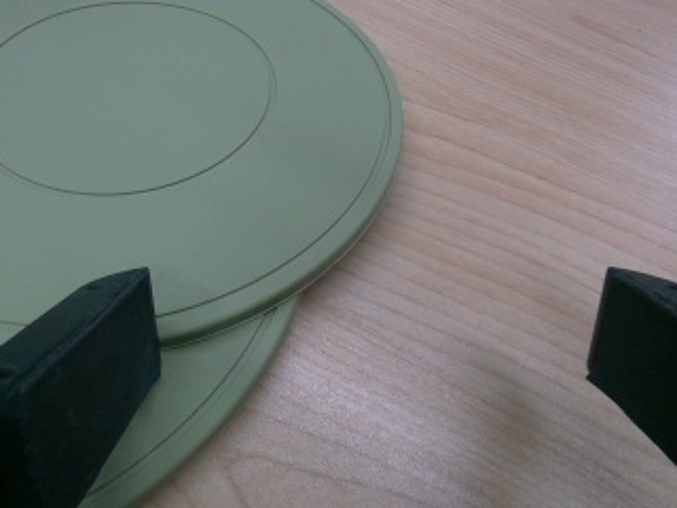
<question>Which has more distance from the camera: the surface at (419, 43) or the surface at (441, 172)? Tell me briefly.</question>
<answer>The surface at (419, 43), by depth.</answer>
<question>Not the pixel distance, the real one: how far is the surface at (419, 43) from the surface at (639, 454)? Roughly is fine. Tell me briefly.</question>
<answer>Looks like 0.15m.</answer>
<question>How far away from the viewer does the surface at (392, 352) sit? Roughly is fine. Tell me briefly.</question>
<answer>The surface at (392, 352) sits about 0.11m away.</answer>
<question>How long would a straight line from the surface at (441, 172) to the surface at (66, 98) be? Roughly is fine. Tell me briefly.</question>
<answer>Best guess: 0.11m.</answer>
<question>How far off is the surface at (328, 255) from whoever took this picture? Roughly is fine. Tell me briefly.</question>
<answer>0.10m or so.</answer>
<question>Is it the surface at (606, 371) or the surface at (639, 454) that's closer to the camera? Tell me briefly.</question>
<answer>That's the surface at (606, 371).</answer>
<question>Camera-to-surface at (66, 98) range? Roughly is fine. Tell me briefly.</question>
<answer>Maybe 0.11m.</answer>
